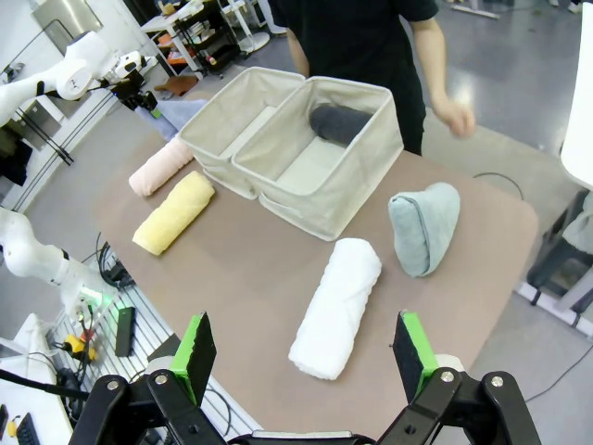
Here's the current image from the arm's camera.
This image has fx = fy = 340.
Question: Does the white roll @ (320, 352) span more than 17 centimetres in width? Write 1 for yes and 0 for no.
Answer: 0

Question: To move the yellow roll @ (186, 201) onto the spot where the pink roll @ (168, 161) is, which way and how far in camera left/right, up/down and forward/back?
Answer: left: 10.1 centimetres / up: 12.3 centimetres / forward: 12.5 centimetres

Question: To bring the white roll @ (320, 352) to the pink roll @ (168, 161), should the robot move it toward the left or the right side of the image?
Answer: left

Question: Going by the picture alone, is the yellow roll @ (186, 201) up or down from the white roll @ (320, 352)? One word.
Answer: up

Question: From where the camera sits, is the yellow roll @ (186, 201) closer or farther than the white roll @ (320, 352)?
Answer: farther

